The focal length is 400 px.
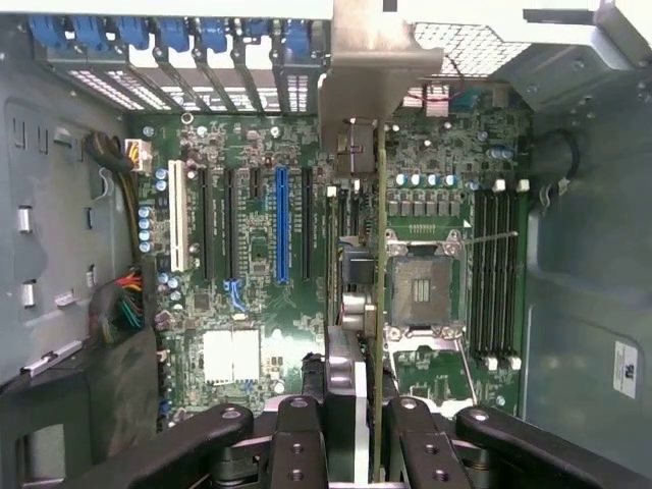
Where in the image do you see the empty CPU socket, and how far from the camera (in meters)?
[420, 290], 0.337 meters

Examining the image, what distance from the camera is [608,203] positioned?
24.4 cm

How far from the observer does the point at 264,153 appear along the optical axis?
32.2 cm

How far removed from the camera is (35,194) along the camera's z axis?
20.9cm

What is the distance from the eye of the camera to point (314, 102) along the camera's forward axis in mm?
287

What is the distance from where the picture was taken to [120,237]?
0.994 feet

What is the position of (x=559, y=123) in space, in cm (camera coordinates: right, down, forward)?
(17.2, -9.2, 29.1)

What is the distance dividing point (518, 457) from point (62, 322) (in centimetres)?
24.4

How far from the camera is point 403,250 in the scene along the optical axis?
33.0 centimetres

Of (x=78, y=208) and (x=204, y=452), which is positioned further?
(x=78, y=208)

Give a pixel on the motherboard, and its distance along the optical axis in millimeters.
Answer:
[246,307], 329 millimeters

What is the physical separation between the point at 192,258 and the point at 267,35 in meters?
0.182

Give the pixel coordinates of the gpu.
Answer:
(377,307)

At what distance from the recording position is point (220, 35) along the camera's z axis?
199mm

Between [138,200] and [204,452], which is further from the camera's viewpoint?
[138,200]

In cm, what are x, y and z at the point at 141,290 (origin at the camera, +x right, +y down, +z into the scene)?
(-13.9, 3.2, 30.3)

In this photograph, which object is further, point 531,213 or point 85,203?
point 531,213

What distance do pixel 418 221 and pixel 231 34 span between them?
19.9 centimetres

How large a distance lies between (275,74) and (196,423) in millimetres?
195

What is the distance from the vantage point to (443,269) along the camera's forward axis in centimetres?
33.4
